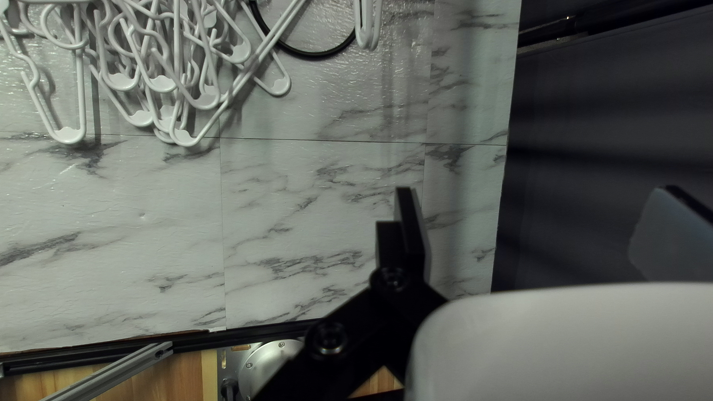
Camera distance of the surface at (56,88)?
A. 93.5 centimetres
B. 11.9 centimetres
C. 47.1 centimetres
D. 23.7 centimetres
C
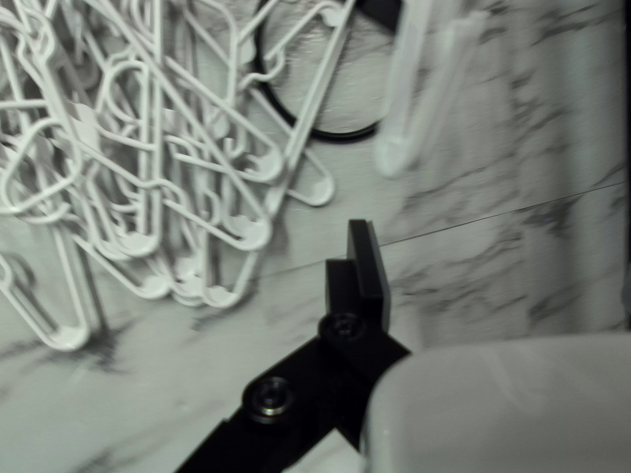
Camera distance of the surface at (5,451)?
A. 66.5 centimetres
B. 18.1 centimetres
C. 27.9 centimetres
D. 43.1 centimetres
D
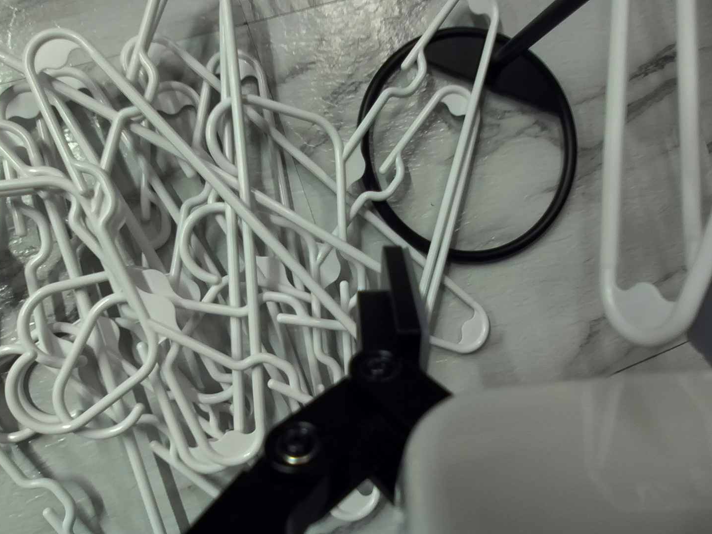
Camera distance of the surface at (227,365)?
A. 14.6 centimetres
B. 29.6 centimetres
B
